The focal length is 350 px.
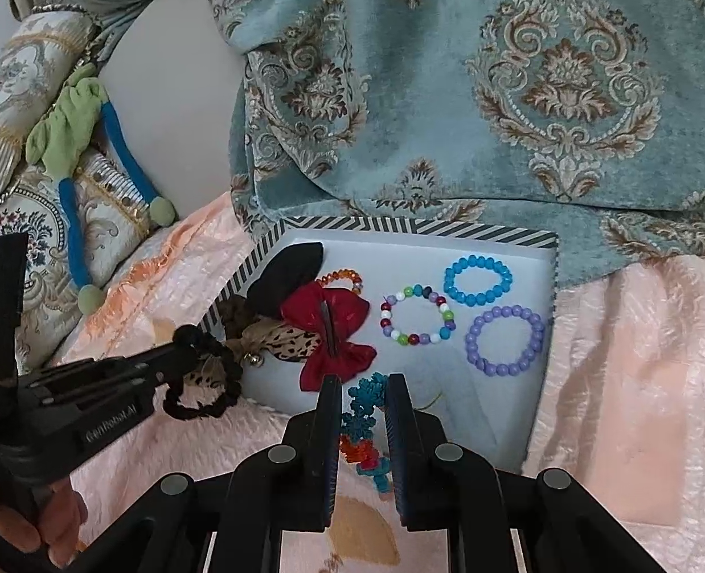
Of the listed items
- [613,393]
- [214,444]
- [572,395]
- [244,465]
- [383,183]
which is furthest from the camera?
[383,183]

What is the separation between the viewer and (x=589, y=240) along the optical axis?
293 millimetres

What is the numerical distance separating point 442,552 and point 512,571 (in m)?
0.18

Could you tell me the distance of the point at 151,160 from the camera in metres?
0.69

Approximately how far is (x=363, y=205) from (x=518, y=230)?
0.20m

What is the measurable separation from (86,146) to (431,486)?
38.29 inches

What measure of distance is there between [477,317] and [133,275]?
553 mm

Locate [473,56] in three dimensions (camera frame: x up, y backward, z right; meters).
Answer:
(0.245, -0.297, 0.126)

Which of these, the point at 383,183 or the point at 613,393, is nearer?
the point at 613,393

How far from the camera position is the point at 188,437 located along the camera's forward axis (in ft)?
0.95

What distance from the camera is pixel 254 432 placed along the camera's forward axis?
0.915 feet

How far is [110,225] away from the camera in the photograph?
2.166ft

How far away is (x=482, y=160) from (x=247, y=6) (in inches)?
14.35

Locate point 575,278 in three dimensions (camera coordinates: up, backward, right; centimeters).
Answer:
(0.9, -27.8, 20.6)

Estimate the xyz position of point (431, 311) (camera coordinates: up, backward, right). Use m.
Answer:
(-0.022, -0.313, 0.072)

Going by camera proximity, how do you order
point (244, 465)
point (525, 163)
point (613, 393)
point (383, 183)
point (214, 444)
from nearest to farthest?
point (244, 465), point (613, 393), point (214, 444), point (525, 163), point (383, 183)

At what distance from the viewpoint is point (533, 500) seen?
0.06 m

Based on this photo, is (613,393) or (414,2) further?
(414,2)

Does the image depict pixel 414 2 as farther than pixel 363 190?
No

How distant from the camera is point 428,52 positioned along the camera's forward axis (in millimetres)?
317

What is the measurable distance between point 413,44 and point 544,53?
0.14 m

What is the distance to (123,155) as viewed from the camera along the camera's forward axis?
0.69 metres

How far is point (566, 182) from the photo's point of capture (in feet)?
0.99
